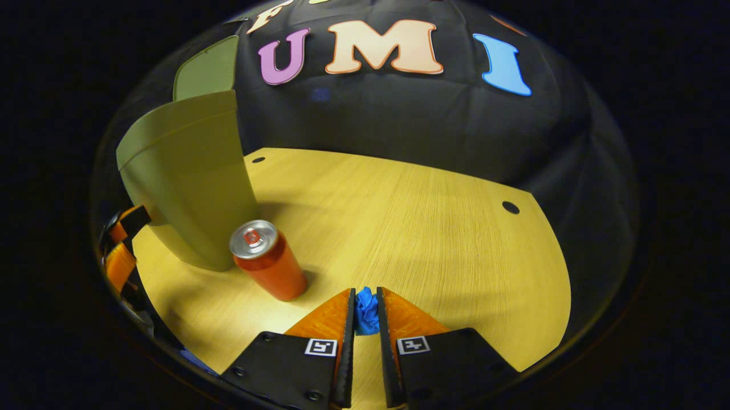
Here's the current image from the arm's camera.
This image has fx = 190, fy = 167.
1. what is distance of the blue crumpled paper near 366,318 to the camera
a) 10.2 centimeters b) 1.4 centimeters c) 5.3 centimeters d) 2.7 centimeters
a)
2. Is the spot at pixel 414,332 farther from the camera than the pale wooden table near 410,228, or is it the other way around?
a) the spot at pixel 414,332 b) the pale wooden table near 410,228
b)
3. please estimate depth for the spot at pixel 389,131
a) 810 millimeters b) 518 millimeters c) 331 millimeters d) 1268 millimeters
b)
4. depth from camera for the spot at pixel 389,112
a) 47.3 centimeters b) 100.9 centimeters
a)
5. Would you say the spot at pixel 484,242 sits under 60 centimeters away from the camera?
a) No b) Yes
b)
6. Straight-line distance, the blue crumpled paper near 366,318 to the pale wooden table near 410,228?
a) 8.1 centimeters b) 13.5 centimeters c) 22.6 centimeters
c)
